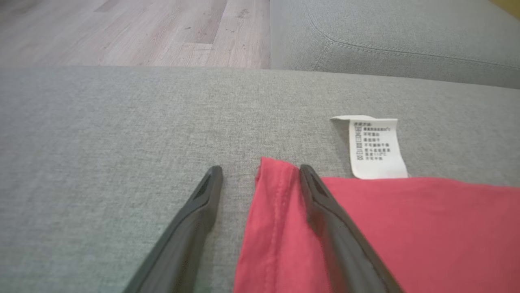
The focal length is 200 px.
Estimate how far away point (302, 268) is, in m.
0.07
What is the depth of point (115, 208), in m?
0.09
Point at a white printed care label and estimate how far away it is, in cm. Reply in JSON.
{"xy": [375, 148], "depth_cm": 11.3}
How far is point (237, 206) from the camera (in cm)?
9.2
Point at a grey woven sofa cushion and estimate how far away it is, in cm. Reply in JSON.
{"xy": [101, 134], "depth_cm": 11.5}
